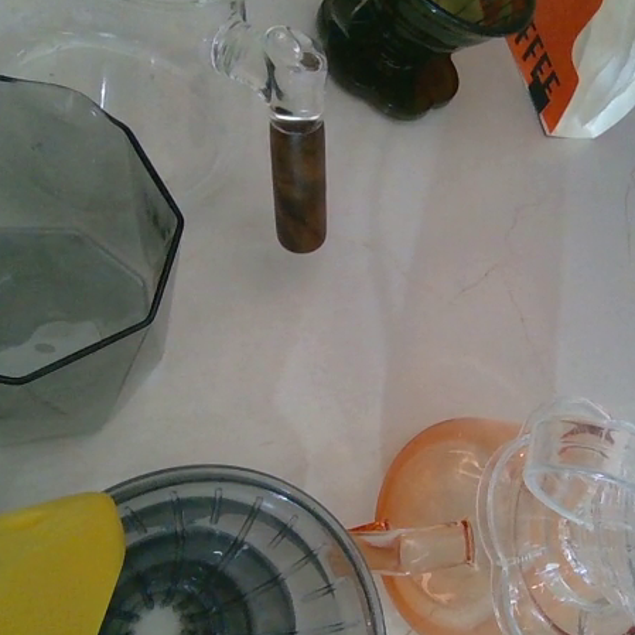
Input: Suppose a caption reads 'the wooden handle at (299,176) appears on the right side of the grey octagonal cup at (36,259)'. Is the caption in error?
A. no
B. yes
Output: A.
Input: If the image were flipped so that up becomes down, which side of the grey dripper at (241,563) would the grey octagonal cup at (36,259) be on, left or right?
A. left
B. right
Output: A.
